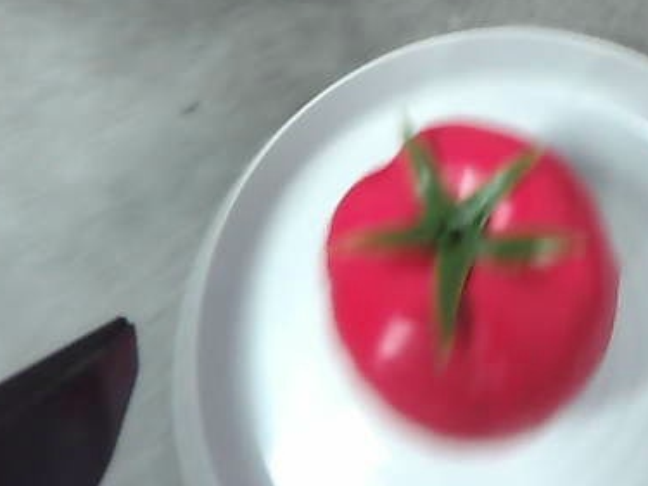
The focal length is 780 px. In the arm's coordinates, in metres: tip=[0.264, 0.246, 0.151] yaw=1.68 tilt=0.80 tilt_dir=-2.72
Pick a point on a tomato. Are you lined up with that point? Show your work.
Tomato: at (470, 279)
Going straight down, the gripper lands at: (486, 380)
Offset right in the picture: about -0.003 m
Offset up in the picture: about 0.021 m
Picture right, in the arm's axes = (cos(yaw), sin(yaw)) = (cos(1.68), sin(1.68)) = (-0.109, 0.994)
Picture up, in the arm's axes = (-sin(yaw), cos(yaw)) = (-0.994, -0.109)
Move = offset right * picture right + offset up * picture up = -0.003 * (-0.109, 0.994) + 0.021 * (-0.994, -0.109) = (-0.021, -0.005) m
Goal = tip + move = (0.264, 0.246) + (-0.021, -0.005) = (0.243, 0.241) m
Length of the move = sqrt((-0.021)^2 + (-0.005)^2) = 0.022 m
Lined up (within 0.02 m)? 0.022 >= 0.02, so no
